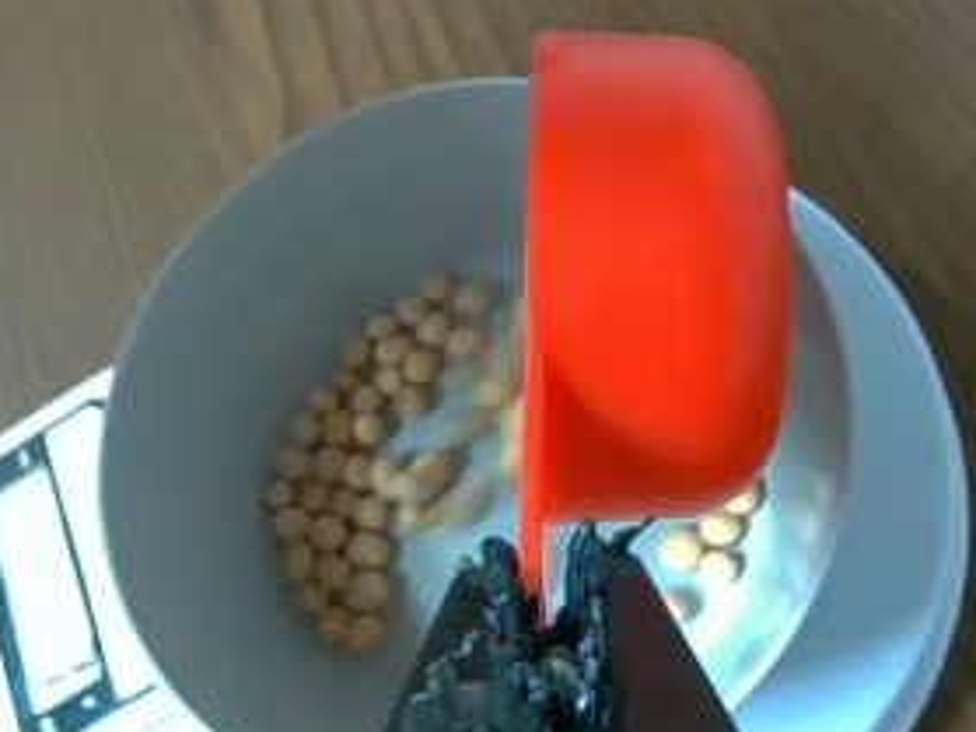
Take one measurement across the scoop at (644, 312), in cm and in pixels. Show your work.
Actual size ≈ 2.6 cm
Opposite edges: (528, 310), (787, 316)
Size in pixels = √((787 - 528)² + (316 - 310)²) = 259 px
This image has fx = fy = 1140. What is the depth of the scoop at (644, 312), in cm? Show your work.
Depth = focal length × actual size / size in pixels = 1140 × 2.6 / 259 = 11.4 cm
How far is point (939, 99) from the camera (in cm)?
27.7
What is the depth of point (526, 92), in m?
0.201
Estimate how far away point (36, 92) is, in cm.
33.8
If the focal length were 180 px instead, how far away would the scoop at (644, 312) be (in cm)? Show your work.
Depth = focal length × actual size / size in pixels = 180 × 2.6 / 259 = 1.8 cm
